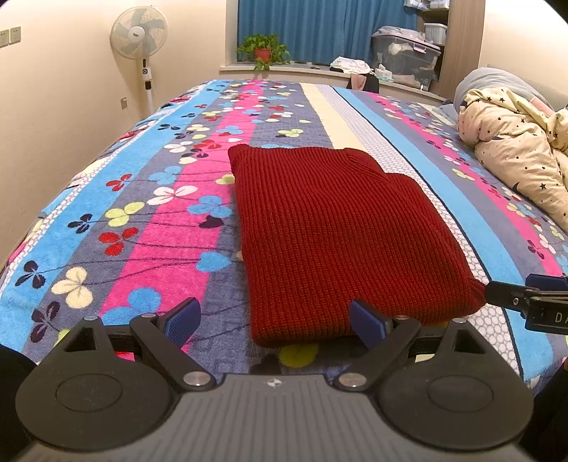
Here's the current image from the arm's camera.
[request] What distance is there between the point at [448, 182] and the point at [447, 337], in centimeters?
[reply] 63.1 cm.
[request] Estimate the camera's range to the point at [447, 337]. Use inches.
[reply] 2.9 in.
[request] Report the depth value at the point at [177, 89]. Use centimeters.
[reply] 180.5 cm.
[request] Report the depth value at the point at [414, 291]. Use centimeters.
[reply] 21.5 cm.
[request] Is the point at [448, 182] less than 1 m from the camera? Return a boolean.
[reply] True
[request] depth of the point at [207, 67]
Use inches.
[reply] 68.5 in.
